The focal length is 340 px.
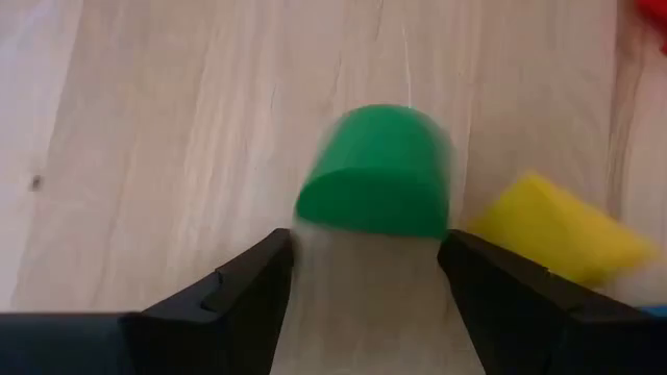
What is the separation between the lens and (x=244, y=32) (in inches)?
4.39

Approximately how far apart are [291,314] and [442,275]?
0.047m

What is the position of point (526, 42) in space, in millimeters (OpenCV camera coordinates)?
(64, -50, 111)

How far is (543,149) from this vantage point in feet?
0.352

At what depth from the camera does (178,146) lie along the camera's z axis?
10.7 centimetres

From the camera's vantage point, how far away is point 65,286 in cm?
10.2

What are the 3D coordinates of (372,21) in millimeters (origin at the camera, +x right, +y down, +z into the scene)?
(12, -57, 112)

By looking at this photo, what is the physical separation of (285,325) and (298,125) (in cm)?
6.2

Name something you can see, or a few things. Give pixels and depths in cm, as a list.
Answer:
- small green block [377, 173]: 8.5 cm

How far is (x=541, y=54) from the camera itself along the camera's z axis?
0.364ft

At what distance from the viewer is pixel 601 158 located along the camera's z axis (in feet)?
0.351

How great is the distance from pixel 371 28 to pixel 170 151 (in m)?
0.077

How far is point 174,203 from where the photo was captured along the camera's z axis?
105mm

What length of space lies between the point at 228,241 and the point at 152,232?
0.024 meters

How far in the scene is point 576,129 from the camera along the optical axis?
4.26 inches
